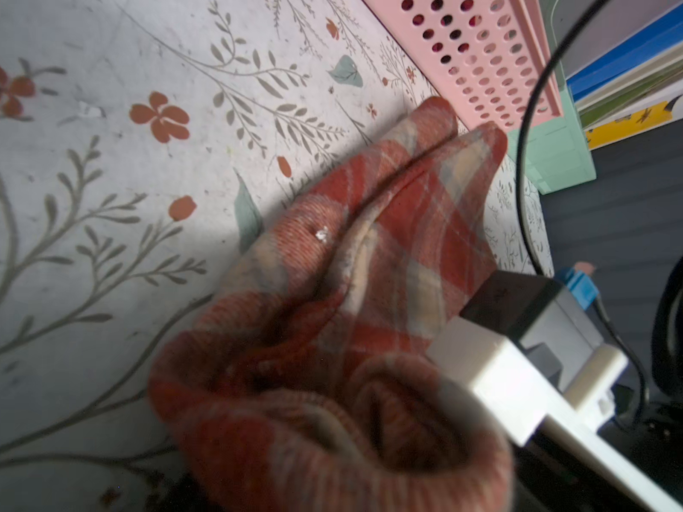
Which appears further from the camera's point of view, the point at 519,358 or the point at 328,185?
the point at 328,185

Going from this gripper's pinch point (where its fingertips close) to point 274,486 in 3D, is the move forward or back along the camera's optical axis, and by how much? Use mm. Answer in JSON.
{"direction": "back", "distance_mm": 42}

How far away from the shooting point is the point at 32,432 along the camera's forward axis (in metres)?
0.064

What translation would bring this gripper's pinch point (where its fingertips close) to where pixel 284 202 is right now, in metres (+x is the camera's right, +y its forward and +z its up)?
(-0.025, 0.030, 0.072)

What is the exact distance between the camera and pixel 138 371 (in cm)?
7.9

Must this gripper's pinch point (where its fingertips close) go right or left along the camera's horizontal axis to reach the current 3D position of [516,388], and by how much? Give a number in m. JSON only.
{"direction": "right", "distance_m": 0.052}

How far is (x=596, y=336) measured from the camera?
0.102 metres

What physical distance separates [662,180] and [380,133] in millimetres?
600

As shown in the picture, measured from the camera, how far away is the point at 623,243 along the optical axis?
0.513 meters

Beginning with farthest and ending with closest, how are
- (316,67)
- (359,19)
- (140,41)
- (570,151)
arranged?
(570,151) > (359,19) > (316,67) > (140,41)

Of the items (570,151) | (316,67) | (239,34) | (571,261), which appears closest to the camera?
(239,34)

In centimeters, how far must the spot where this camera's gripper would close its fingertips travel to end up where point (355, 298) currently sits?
4.7

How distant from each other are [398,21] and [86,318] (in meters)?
0.258

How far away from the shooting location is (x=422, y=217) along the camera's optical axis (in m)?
0.185

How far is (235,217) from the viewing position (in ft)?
0.353

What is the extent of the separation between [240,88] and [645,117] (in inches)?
26.51

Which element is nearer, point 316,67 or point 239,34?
point 239,34

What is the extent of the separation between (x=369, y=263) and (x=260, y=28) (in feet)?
0.379

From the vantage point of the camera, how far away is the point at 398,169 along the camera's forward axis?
174mm

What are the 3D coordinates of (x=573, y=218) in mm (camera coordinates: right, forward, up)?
(459, 567, 70)

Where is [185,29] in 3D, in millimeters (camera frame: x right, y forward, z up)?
(-58, 107, 80)

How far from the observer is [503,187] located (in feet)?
1.288

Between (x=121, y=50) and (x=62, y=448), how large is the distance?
10.6cm

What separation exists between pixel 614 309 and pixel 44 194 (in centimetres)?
71.8

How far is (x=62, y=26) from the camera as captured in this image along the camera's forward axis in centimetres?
8.1

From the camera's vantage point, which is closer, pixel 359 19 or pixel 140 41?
pixel 140 41

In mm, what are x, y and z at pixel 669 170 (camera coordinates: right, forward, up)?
(554, 483, 136)
